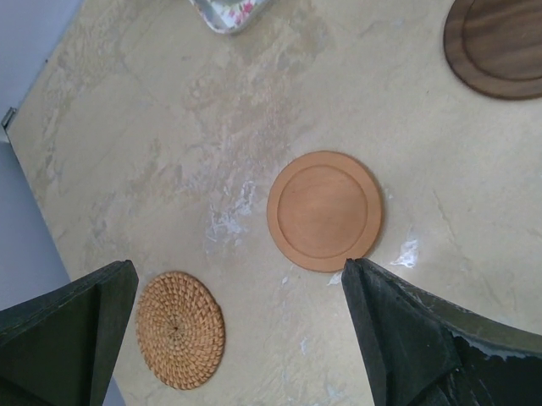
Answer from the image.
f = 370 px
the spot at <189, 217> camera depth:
34.0 centimetres.
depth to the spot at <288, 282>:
28.9 centimetres.
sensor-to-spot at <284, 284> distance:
29.1 centimetres.
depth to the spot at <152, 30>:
37.3 centimetres.
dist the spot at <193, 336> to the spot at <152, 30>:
30.7 centimetres.
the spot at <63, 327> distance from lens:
9.4 centimetres.
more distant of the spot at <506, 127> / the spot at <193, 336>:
The spot at <193, 336>.
